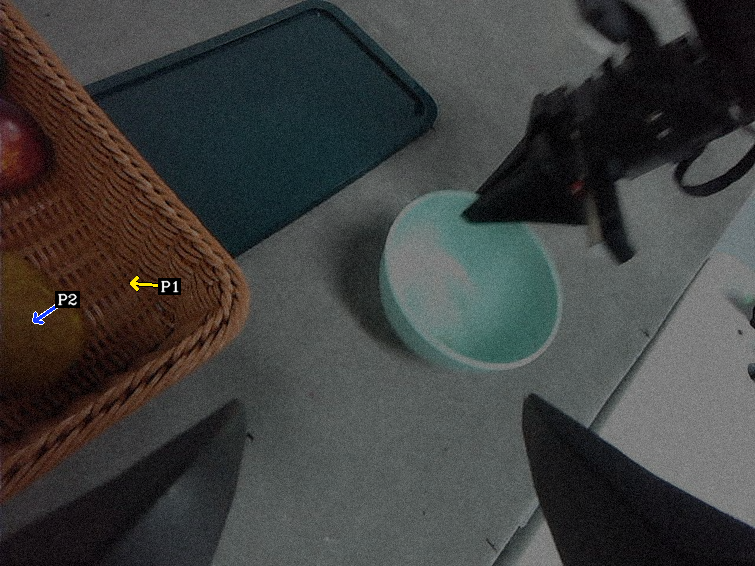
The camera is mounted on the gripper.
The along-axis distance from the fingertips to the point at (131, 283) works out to 20.0 centimetres.
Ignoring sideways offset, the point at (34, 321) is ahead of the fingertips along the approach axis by 12.8 centimetres.
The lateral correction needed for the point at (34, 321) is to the left.
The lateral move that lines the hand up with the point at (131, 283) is 15.5 centimetres to the left.
